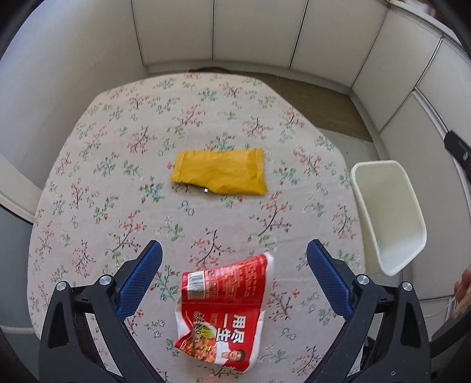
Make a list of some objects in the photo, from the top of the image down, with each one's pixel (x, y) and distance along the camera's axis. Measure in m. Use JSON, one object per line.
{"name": "yellow paper packet", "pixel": [240, 172], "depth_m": 0.254}
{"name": "red plastic food package", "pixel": [220, 312], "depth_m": 0.149}

